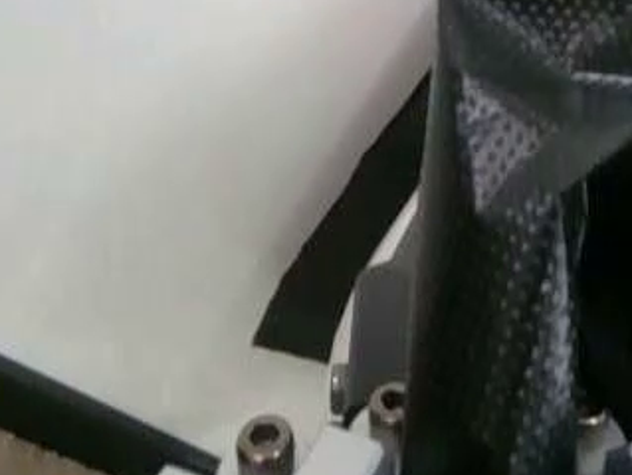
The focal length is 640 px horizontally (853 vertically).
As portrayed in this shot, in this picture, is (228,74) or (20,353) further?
(20,353)

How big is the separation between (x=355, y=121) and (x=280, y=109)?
0.147ft

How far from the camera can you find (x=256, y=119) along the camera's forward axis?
1.251 feet

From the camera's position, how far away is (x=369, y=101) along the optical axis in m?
0.38

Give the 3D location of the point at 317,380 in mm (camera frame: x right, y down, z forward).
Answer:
(3, 83, 498)

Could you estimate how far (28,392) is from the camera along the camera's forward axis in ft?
1.58

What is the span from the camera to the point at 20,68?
357 millimetres

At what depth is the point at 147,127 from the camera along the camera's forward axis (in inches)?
14.96

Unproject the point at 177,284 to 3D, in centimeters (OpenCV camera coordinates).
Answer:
(-9.1, 2.4, 44.2)

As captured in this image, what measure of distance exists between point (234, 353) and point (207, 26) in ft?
0.65

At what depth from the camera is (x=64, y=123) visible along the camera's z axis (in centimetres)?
37.5

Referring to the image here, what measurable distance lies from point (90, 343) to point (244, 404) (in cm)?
11.9

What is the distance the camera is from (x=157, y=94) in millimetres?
370

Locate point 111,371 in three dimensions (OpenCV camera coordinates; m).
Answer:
(-0.146, 0.073, 0.485)

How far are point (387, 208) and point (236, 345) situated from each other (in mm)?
171

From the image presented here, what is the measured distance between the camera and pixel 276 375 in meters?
0.50

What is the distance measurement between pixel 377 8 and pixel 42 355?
0.977 feet

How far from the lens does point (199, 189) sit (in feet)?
1.32

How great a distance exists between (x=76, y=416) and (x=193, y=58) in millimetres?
248

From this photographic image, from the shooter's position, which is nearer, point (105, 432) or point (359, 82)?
point (359, 82)
